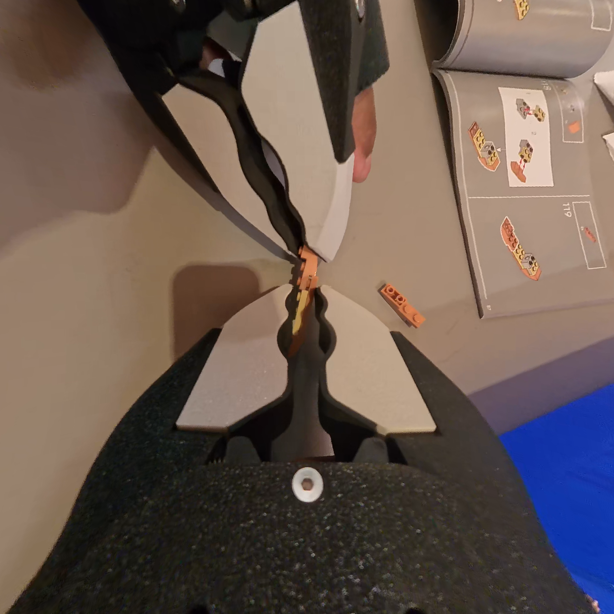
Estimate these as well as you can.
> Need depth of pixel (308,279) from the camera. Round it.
13 cm
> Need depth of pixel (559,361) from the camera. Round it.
19 cm
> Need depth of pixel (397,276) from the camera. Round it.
17 cm
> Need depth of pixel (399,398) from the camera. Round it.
7 cm
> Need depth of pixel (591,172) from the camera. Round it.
22 cm
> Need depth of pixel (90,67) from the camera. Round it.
15 cm
